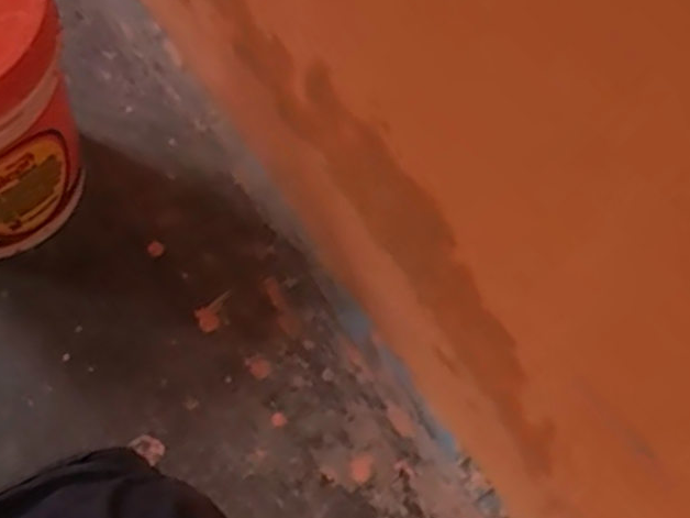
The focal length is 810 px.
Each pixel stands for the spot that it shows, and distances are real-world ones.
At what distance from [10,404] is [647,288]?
463mm

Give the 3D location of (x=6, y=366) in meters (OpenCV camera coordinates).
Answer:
(-0.275, 0.086, 0.619)

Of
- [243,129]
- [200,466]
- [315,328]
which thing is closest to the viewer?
[200,466]

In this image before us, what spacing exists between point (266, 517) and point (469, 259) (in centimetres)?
24.4

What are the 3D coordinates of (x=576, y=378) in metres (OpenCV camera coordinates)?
(0.123, 0.067, 0.464)

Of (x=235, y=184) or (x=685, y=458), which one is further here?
(x=235, y=184)

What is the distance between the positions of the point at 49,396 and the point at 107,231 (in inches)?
6.07

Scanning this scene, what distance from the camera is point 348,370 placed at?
644 millimetres

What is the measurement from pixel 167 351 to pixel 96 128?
241 millimetres

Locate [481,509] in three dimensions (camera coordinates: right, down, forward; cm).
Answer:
(9.8, 18.4, 60.1)

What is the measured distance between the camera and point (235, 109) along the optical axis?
727 millimetres

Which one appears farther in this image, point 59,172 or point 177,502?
point 59,172

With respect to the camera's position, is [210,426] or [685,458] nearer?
[685,458]

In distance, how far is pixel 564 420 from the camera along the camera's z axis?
1.605 feet

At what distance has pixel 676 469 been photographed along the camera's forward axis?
16.64 inches

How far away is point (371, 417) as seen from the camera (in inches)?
24.81

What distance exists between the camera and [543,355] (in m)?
0.482

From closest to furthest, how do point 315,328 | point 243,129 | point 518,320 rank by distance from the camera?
point 518,320 < point 315,328 < point 243,129

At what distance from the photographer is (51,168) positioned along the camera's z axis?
0.627m

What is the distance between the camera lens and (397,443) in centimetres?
62.3

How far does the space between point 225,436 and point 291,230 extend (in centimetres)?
18.4

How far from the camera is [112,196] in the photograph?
2.298 feet

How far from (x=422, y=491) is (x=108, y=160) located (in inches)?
15.54
